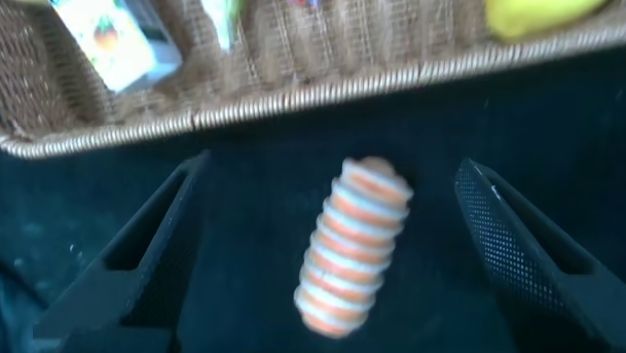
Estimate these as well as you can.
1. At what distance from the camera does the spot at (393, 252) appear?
10.7 in
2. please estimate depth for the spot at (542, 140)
9.4 in
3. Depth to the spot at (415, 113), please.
9.5 in
